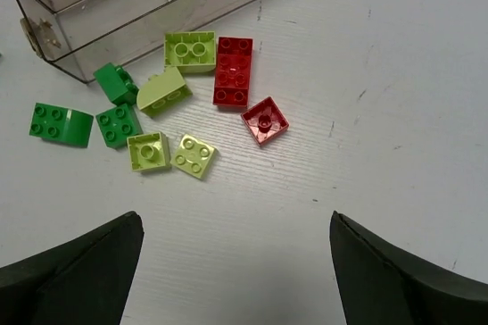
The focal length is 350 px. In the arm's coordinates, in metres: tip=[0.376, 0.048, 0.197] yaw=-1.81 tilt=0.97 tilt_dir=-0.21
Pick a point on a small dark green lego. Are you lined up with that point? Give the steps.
Small dark green lego: pixel (60, 125)
Spot straight below the gripper: (250, 216)
Offset right in the image ≈ -0.178 m
Offset up in the image ≈ 0.082 m
Image right, in the arm's axes = (cos(yaw), sin(yaw)) = (cos(-1.81), sin(-1.81)) = (-0.237, -0.972)
Image up, in the arm's axes = (-sin(yaw), cos(yaw)) = (0.972, -0.237)
Move = offset right × image right + offset up × image up = -0.178 × (-0.237, -0.972) + 0.082 × (0.972, -0.237) = (0.122, 0.154) m
Goal = tip + move = (0.376, 0.048) + (0.122, 0.154) = (0.498, 0.202) m
Length of the move = √(0.122² + 0.154²) = 0.196 m
Lined up (within 0.02 m)? 0.196 ≥ 0.02, so no
